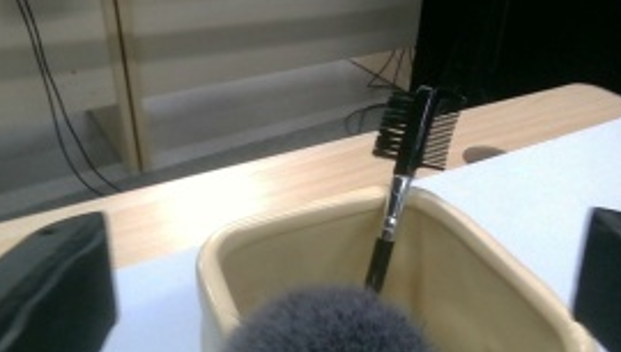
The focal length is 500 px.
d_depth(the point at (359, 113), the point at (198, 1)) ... 23.5 inches
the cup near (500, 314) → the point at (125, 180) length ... 57.1 inches
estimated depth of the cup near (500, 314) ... 5.5 inches
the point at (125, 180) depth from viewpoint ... 57.5 inches
